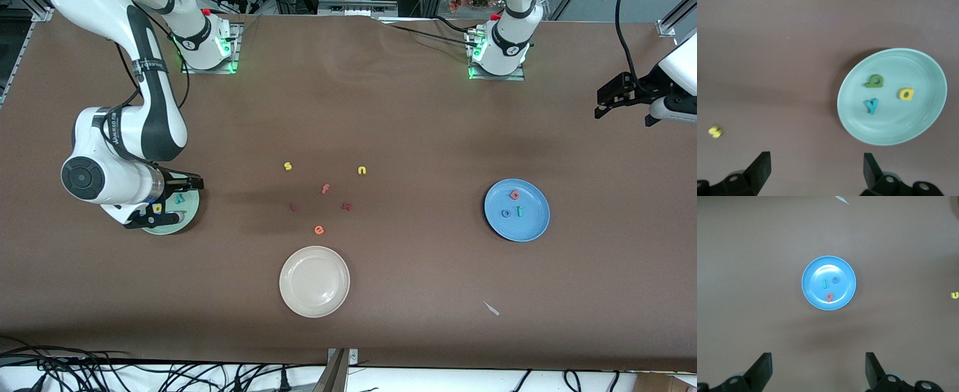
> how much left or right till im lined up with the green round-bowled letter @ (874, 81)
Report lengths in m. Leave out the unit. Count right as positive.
+0.095
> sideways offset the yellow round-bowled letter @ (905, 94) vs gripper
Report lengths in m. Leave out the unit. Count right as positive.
+0.161
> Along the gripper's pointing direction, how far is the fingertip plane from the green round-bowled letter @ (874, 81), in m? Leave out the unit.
0.137
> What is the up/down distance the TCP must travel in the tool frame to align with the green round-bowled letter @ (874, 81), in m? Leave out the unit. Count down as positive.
-0.077
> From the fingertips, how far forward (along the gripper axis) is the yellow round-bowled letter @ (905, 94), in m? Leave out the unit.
0.147
